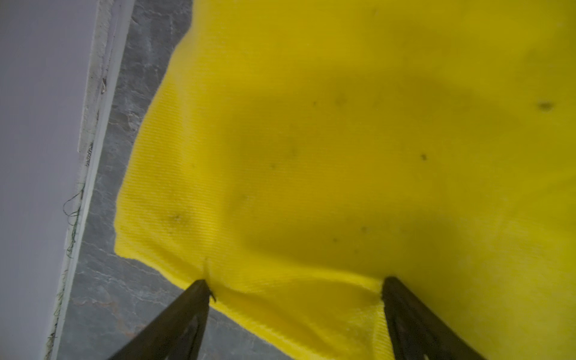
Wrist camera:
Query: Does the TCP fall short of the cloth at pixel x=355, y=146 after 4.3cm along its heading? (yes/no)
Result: No
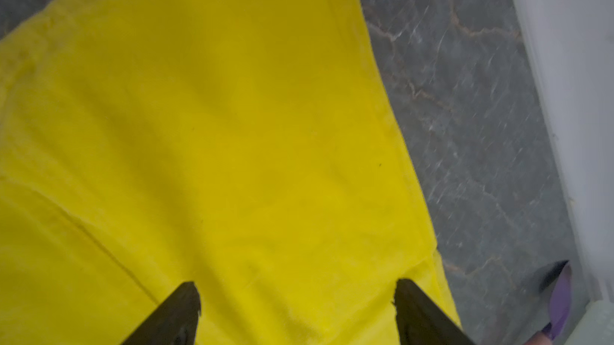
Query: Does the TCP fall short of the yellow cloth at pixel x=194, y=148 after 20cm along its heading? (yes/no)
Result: No
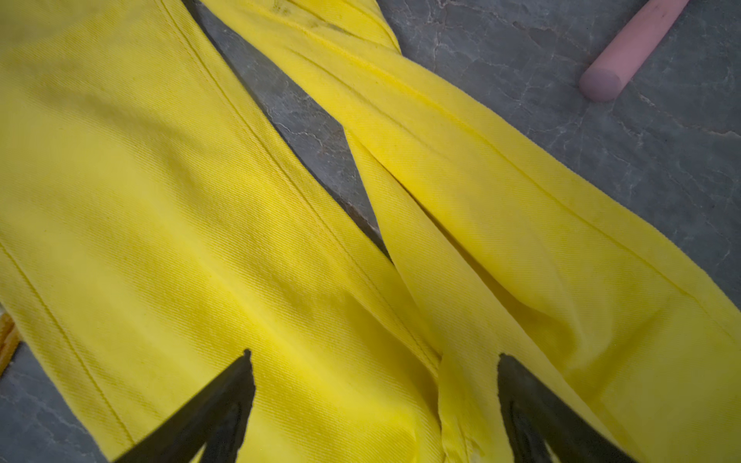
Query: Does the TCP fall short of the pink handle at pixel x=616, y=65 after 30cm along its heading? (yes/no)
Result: No
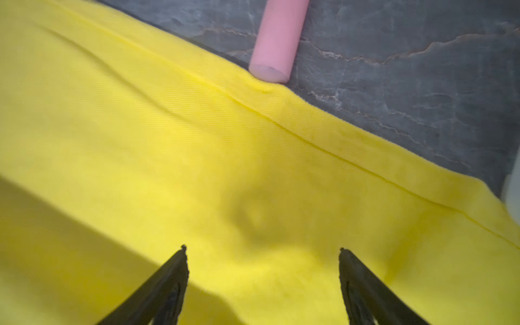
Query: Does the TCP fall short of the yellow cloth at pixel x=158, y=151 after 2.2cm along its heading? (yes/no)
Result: Yes
